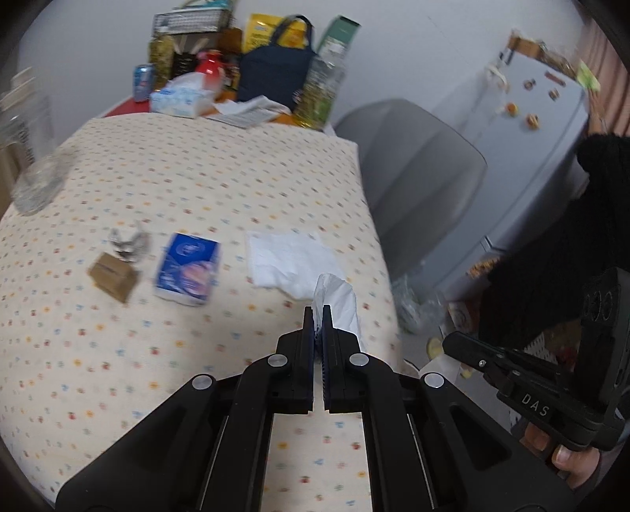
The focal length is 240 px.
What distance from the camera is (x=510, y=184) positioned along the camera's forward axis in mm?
712

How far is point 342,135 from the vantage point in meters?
0.68

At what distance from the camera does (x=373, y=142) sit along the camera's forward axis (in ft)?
2.19

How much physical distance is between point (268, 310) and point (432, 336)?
1229 millimetres

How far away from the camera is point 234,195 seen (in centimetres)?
31.3

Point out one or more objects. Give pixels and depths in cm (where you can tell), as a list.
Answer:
- flat white napkin (289,260): 26.7 cm
- crumpled white tissue (339,303): 14.8 cm
- clear plastic bottle (37,185)
- crumpled silver wrapper (130,242): 18.2 cm
- tissue box (181,101): 38.4 cm
- blue packet (188,268): 20.1 cm

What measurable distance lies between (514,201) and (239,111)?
100.2 centimetres

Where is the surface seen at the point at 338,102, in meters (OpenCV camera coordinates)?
(0.095, -0.618, 0.864)

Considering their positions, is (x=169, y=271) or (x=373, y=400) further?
(x=169, y=271)

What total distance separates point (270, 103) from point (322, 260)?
47.6 centimetres

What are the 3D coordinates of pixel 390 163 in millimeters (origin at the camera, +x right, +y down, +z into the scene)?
(223, -261, 655)

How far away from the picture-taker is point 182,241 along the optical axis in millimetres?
224

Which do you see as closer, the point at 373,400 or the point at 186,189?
the point at 373,400

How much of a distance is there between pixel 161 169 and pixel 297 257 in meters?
0.26

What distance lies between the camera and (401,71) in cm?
75.0

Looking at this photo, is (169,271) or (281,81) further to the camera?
(281,81)

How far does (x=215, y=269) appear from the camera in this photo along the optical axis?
9.31 inches

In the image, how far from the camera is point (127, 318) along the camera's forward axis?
0.17 meters
